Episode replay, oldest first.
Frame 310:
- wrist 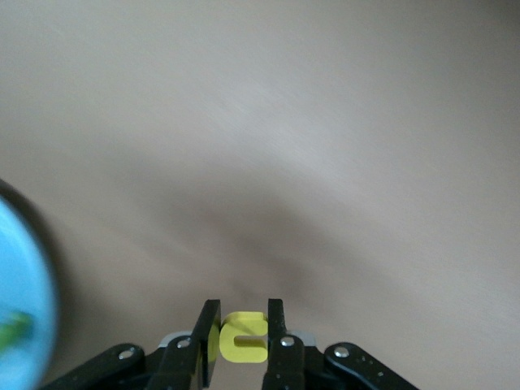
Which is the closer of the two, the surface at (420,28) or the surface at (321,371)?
The surface at (321,371) sits closer.

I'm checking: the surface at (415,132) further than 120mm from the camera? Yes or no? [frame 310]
Yes.

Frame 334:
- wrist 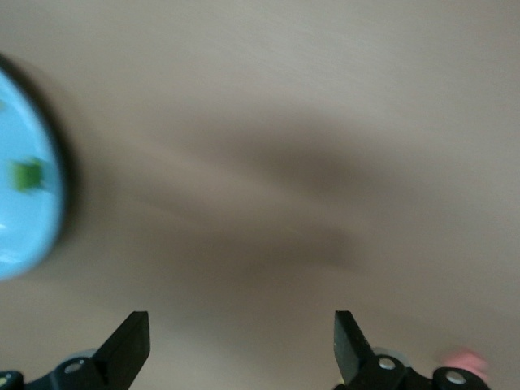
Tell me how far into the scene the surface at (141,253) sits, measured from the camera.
Roughly 266mm.

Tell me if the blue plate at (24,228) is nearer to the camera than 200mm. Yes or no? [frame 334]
No.

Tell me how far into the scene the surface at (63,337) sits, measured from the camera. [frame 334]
It's roughly 308mm from the lens.

